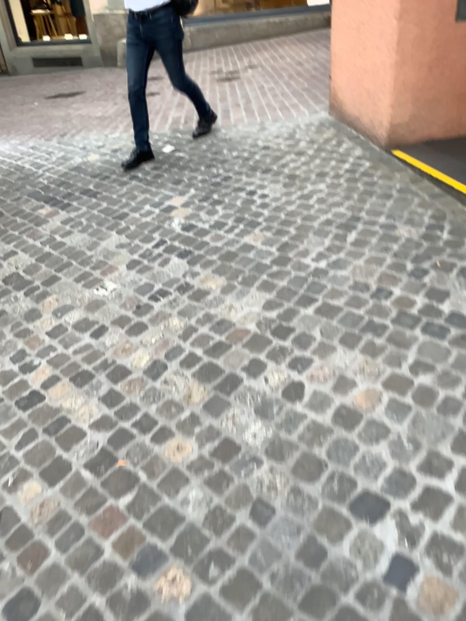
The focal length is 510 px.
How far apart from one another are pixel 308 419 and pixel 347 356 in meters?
0.32

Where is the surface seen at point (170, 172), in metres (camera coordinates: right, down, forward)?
(-0.41, -0.88, 3.43)

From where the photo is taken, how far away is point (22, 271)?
2.75 m

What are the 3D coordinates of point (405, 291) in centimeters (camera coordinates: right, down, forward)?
(71, -5, 212)

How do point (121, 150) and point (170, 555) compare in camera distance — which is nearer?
point (170, 555)

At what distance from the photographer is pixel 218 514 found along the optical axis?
4.88 ft

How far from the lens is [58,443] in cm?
178

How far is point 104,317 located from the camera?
2.32m

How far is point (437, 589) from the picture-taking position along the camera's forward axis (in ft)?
4.08

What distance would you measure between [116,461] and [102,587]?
0.39 metres

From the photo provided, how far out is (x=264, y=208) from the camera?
112 inches

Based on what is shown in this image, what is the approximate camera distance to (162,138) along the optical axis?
3.97 m

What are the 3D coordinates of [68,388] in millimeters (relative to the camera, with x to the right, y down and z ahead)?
(-637, 328, 1997)

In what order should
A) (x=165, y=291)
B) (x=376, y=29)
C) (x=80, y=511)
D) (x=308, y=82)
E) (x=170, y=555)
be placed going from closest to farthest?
(x=170, y=555) < (x=80, y=511) < (x=165, y=291) < (x=376, y=29) < (x=308, y=82)

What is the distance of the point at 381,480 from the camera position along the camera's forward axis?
149cm

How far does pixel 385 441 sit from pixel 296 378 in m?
0.39

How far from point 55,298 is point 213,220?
93 cm

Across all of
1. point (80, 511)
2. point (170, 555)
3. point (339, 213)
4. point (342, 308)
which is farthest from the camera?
point (339, 213)

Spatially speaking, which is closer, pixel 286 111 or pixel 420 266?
pixel 420 266

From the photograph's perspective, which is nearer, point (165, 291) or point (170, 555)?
point (170, 555)

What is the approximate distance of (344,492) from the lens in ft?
4.85

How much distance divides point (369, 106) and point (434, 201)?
1.11 m

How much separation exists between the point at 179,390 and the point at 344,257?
102 cm
